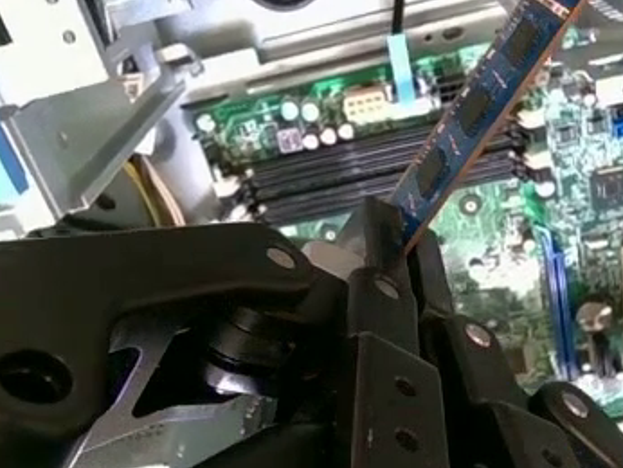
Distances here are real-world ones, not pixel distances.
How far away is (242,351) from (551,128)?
0.904 feet

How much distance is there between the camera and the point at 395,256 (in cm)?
13.8

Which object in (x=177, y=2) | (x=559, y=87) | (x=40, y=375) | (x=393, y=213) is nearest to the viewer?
(x=40, y=375)

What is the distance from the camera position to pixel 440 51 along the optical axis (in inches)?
13.10

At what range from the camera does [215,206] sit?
385 millimetres

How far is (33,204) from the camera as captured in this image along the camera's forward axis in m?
0.219

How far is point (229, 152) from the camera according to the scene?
36.1cm

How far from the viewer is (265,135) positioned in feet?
1.164

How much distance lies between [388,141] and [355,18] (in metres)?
0.059

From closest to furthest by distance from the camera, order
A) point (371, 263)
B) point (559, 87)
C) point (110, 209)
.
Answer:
1. point (371, 263)
2. point (559, 87)
3. point (110, 209)

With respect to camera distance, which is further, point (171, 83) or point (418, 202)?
point (171, 83)

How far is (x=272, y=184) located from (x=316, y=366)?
0.259m

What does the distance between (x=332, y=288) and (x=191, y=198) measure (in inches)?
10.87

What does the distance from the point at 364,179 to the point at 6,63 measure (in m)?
0.191

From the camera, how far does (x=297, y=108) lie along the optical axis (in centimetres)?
34.2

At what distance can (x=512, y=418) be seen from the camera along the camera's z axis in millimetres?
93

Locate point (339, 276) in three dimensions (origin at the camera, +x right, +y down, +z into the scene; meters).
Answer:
(0.005, 0.008, 0.126)

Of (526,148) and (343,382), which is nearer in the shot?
(343,382)

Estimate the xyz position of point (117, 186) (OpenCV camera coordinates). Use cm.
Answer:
(-10.1, -2.5, 38.3)

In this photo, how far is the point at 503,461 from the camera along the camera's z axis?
87 mm

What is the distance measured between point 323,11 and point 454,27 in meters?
0.062

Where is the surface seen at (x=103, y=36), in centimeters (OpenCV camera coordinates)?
(-8.1, -7.7, 28.9)
